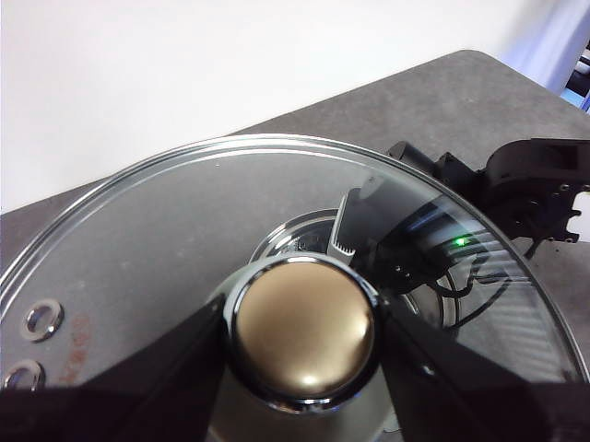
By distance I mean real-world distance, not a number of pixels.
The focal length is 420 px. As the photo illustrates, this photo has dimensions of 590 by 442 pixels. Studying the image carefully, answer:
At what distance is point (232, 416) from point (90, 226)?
0.128 m

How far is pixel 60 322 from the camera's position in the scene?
200 millimetres

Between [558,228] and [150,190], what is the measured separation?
0.342 m

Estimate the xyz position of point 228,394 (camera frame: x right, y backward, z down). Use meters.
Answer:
(-0.020, -0.112, 0.046)

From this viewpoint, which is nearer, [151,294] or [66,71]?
[151,294]

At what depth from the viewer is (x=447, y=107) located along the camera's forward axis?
37.60 inches

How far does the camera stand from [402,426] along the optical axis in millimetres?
99

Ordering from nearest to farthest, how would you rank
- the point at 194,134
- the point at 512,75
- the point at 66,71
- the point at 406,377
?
1. the point at 406,377
2. the point at 66,71
3. the point at 194,134
4. the point at 512,75

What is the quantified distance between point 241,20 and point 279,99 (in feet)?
0.646

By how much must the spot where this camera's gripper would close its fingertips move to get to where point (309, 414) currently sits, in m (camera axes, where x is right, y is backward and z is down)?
(0.002, 0.033, 0.019)

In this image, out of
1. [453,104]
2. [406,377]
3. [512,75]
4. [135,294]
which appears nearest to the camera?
[406,377]

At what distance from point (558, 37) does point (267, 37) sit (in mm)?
1103

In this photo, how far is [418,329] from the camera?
102 millimetres

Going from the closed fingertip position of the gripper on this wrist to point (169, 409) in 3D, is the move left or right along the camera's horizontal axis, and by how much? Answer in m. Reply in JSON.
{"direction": "left", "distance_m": 0.025}

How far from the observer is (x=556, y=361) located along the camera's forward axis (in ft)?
0.581

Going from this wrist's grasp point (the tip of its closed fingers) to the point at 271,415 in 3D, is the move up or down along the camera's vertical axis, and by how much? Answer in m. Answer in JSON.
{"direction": "down", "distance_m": 0.025}

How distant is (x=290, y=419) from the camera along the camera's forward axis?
0.114 metres

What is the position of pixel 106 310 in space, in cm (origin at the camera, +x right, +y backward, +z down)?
(-9.5, -20.4, 4.3)

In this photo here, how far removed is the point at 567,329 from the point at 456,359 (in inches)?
4.88

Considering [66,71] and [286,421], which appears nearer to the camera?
[286,421]

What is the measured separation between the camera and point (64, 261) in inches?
7.64

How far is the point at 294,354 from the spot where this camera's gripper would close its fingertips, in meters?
0.032

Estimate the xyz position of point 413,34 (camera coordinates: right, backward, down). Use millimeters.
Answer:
(257, -970, -432)

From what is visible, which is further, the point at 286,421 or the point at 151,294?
the point at 151,294

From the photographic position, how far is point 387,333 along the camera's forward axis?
10.6 cm

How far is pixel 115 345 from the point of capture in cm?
20.5

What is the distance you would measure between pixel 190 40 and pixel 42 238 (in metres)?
0.556
